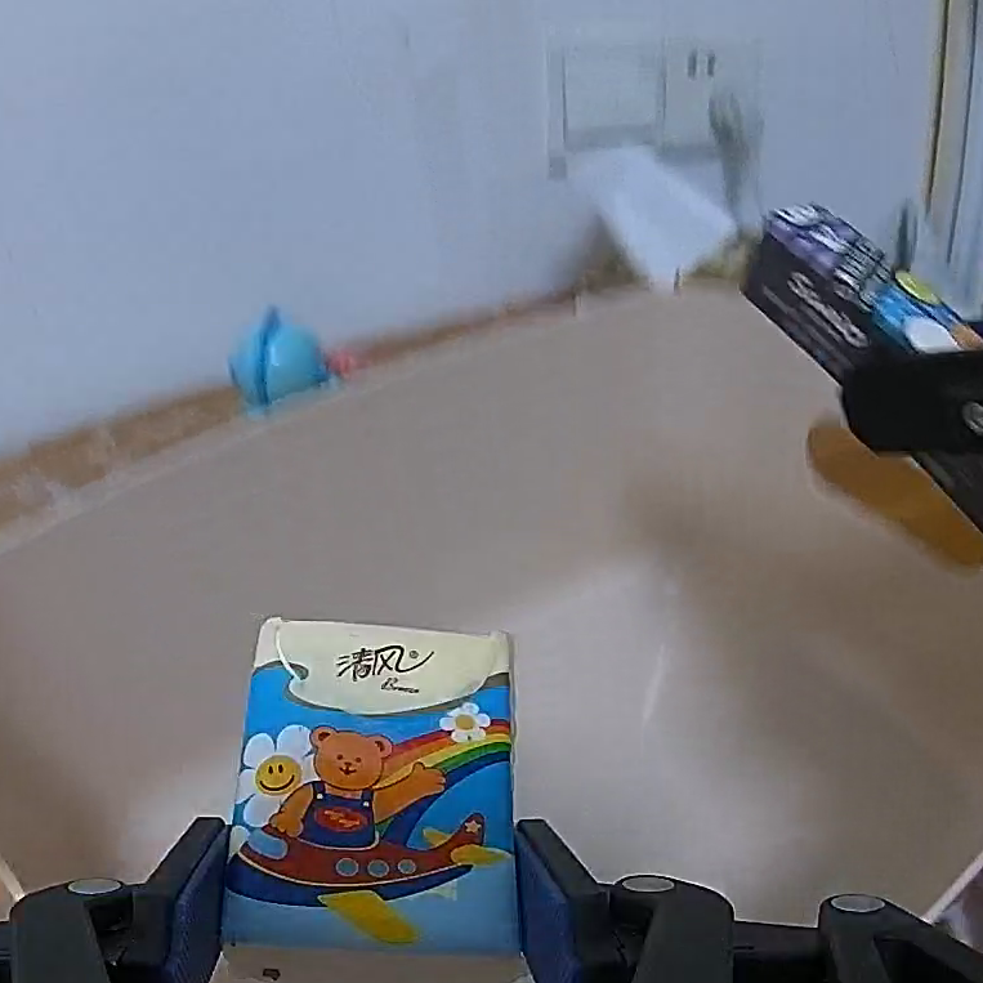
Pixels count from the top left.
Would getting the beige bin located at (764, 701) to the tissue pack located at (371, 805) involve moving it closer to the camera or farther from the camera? closer
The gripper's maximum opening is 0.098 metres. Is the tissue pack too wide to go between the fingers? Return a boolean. False
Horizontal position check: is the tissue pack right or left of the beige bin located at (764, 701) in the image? left
